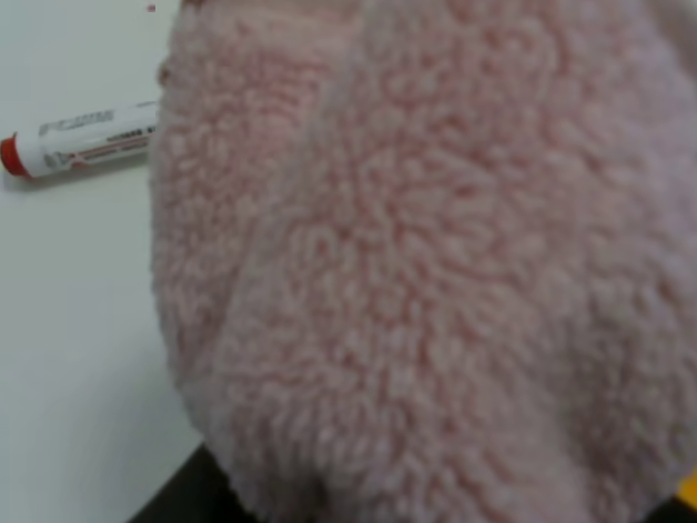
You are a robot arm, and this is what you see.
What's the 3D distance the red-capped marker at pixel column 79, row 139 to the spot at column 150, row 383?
3.1 inches
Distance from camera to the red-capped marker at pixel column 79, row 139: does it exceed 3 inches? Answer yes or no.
yes
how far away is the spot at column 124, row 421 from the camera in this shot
7.3 inches
